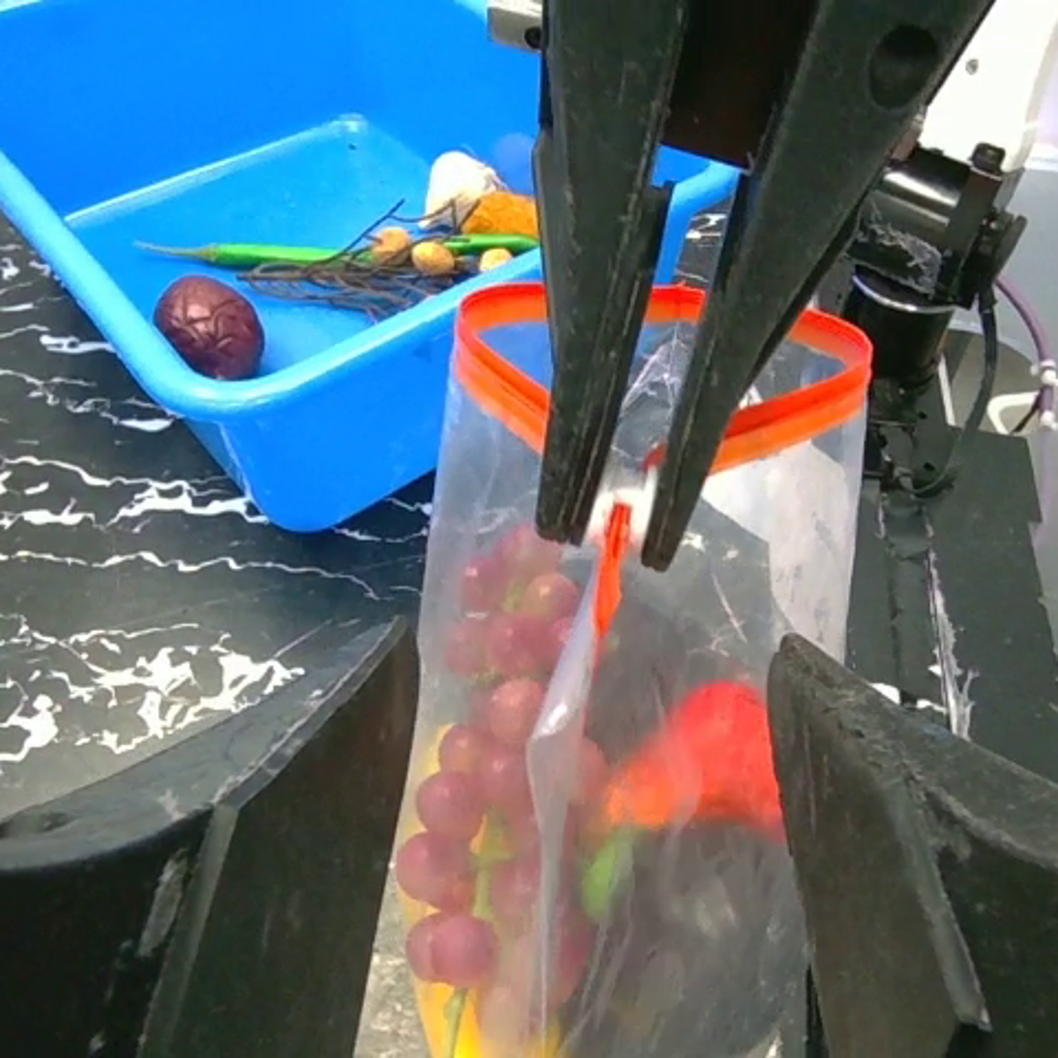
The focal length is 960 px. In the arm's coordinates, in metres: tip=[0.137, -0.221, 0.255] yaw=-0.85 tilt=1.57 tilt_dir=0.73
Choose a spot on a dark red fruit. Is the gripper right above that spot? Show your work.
Dark red fruit: at (210, 325)
Going straight down, the gripper lands at: (536, 1034)
Offset right in the image: about -0.186 m
Offset up in the image: about 0.314 m
Image right, in the arm's axes = (cos(yaw), sin(yaw)) = (cos(-0.85), sin(-0.85)) = (0.660, -0.751)
Image up, in the arm's axes = (-sin(yaw), cos(yaw)) = (0.751, 0.660)
Move = offset right * image right + offset up * image up = -0.186 * (0.660, -0.751) + 0.314 * (0.751, 0.660) = (0.113, 0.347) m
Target = tip + move = (0.137, -0.221) + (0.113, 0.347) = (0.250, 0.126) m
Length of the move = sqrt(0.113^2 + 0.347^2) = 0.365 m
Lined up (within 0.02 m)? 0.365 >= 0.02, so no
